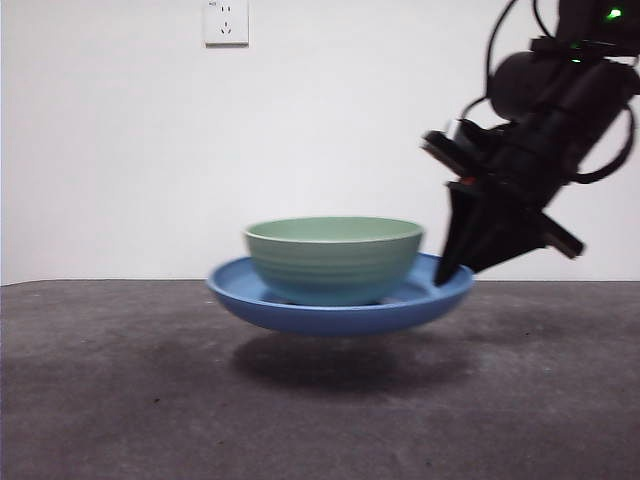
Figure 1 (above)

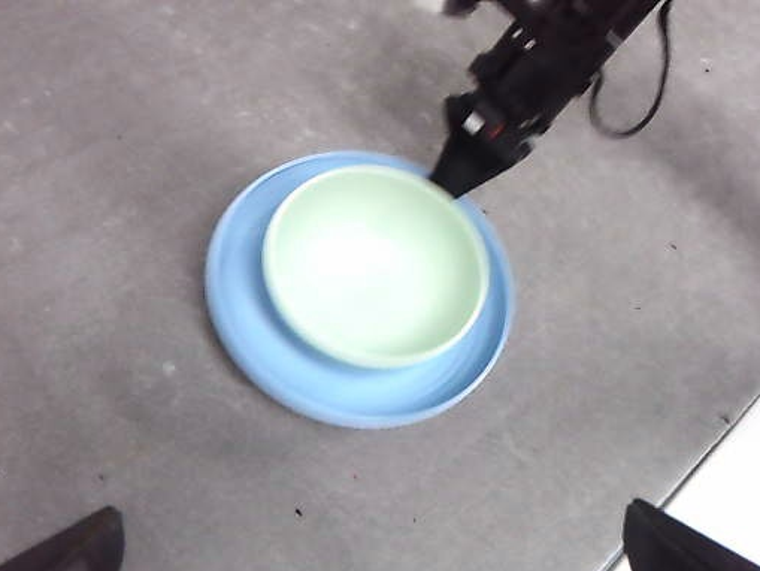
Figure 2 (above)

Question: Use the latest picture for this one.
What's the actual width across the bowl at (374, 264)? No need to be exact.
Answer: 148 mm.

